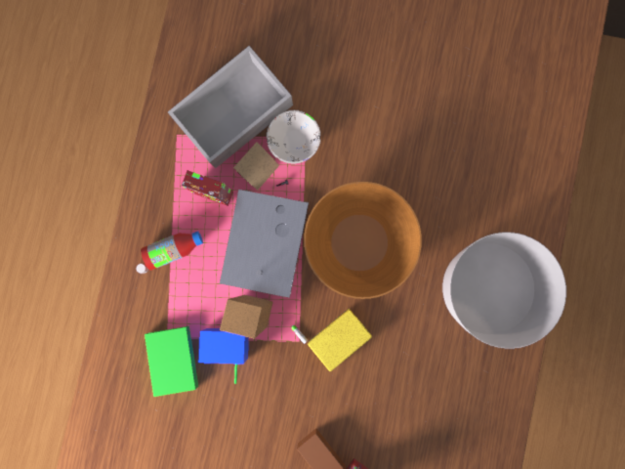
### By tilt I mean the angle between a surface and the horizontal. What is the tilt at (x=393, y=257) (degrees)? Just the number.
52

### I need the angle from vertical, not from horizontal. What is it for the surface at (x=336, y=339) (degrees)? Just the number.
90

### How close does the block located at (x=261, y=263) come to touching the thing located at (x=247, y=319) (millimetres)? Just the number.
13

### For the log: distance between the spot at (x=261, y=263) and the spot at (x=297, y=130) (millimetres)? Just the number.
303

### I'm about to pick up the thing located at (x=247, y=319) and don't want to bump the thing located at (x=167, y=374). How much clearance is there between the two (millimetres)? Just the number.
107

